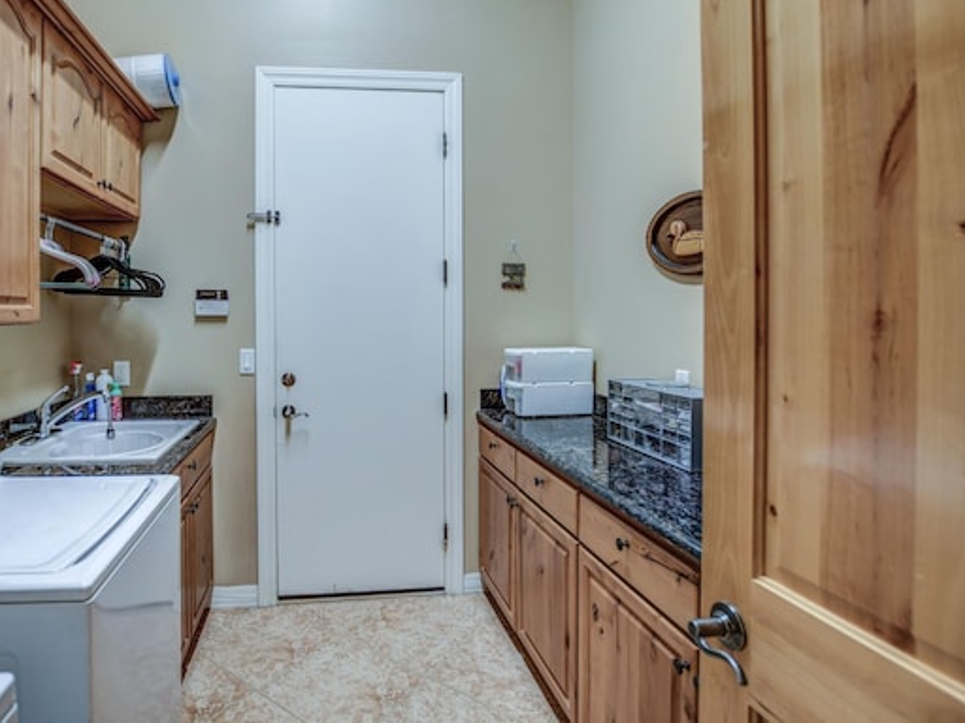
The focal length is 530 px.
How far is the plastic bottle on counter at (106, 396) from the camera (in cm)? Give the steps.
Edge pixels: (104, 368), (104, 420)
Real size: about 22.2 cm
Apparent size = 420 - 368 = 52 px
Distance = focal length * real size / apparent size = 530 * 22.2 / 52 = 226.3 cm
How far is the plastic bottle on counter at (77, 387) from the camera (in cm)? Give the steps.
Edge pixels: (75, 360), (78, 420)
Real size: about 26.4 cm
Apparent size = sqrt((78 - 75)^2 + (420 - 360)^2) = 60 px
Distance = focal length * real size / apparent size = 530 * 26.4 / 60 = 233.2 cm
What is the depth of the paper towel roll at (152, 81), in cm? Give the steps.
Edge pixels: (135, 55), (177, 107)
Real size: about 28.8 cm
Apparent size = sqrt((177 - 135)^2 + (107 - 55)^2) = 67 px
Distance = focal length * real size / apparent size = 530 * 28.8 / 67 = 227.8 cm
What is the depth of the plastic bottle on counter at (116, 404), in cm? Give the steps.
Edge pixels: (115, 383), (116, 421)
Real size: about 16.7 cm
Apparent size = sqrt((116 - 115)^2 + (421 - 383)^2) = 38 px
Distance = focal length * real size / apparent size = 530 * 16.7 / 38 = 232.9 cm
